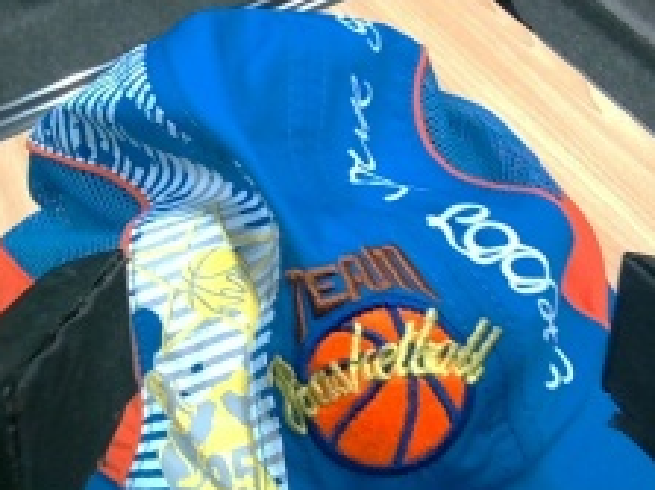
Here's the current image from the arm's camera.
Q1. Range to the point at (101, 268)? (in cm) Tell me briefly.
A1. The depth is 9 cm.

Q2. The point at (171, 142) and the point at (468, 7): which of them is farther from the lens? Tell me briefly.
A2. The point at (468, 7) is deeper.

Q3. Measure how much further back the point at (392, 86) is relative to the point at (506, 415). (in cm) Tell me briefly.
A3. I'd say 6 cm.

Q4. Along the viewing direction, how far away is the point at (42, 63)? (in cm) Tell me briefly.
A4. It's roughly 137 cm from the lens.

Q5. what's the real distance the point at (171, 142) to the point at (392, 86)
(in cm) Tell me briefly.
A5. Around 7 cm.

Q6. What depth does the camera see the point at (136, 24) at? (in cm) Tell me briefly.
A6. It's 145 cm away.

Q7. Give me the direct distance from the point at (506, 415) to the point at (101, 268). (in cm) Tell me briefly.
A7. Close to 8 cm.

